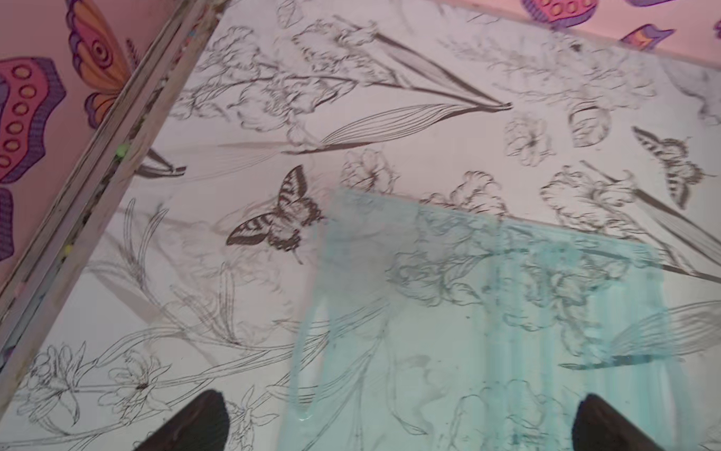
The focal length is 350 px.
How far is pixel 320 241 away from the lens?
1.045 ft

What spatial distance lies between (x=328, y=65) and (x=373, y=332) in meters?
0.270

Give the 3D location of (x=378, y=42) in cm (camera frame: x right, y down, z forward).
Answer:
(2.2, -20.0, 40.6)

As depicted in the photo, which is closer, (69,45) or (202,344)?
(202,344)

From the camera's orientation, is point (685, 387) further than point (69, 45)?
No

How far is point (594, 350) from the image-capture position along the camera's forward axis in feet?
0.917

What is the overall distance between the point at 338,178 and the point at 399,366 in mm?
165

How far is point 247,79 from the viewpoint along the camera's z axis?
38.4 cm

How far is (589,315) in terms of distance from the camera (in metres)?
0.290

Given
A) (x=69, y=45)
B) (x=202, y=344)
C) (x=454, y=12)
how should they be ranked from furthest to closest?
(x=454, y=12), (x=69, y=45), (x=202, y=344)

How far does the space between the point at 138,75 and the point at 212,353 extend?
31.6 cm

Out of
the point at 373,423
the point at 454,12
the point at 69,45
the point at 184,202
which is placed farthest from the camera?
the point at 454,12

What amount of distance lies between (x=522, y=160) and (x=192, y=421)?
347 millimetres

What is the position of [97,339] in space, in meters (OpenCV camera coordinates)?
(-0.192, 0.079, 0.293)

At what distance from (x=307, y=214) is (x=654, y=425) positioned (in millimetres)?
326

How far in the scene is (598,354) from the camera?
0.913 ft

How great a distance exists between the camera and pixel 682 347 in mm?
279

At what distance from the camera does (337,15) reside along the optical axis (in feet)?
1.382

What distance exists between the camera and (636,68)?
396mm

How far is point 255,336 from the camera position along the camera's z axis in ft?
0.955

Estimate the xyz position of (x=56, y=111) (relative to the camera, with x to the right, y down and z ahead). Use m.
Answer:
(-0.279, -0.100, 0.363)

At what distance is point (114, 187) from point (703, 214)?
57.0cm

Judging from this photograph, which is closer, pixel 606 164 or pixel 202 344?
pixel 202 344
